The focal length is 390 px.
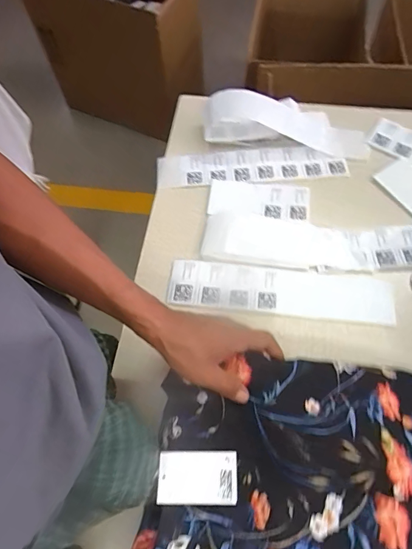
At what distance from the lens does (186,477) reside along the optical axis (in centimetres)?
37.5

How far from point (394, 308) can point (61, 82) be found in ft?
5.523

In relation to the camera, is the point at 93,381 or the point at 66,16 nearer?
the point at 93,381

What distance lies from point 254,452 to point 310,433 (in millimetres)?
59

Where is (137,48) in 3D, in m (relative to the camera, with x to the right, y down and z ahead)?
(-0.231, -0.767, 1.356)

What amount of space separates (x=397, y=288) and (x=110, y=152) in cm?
153.4

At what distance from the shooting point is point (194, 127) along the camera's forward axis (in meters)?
0.685

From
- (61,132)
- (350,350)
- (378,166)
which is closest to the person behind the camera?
(350,350)

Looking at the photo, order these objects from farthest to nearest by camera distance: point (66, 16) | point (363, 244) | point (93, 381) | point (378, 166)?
point (66, 16) → point (378, 166) → point (363, 244) → point (93, 381)

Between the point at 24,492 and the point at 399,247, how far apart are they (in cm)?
51.7

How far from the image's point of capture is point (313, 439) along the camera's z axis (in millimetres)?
371

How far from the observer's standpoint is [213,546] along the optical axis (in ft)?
1.144

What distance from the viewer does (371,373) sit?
0.413m

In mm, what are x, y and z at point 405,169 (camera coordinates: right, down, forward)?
(310, -162, 598)

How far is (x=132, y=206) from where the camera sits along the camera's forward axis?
1.479 m

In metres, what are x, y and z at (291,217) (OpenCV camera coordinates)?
(0.125, -0.083, 0.565)

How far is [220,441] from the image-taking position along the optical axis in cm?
39.1

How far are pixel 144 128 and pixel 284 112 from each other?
1122 mm

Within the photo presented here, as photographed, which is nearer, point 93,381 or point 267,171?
point 93,381

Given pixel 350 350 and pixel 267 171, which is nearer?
pixel 350 350

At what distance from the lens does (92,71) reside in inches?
61.53

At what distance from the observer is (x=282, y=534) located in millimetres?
343

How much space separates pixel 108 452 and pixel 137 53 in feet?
4.578
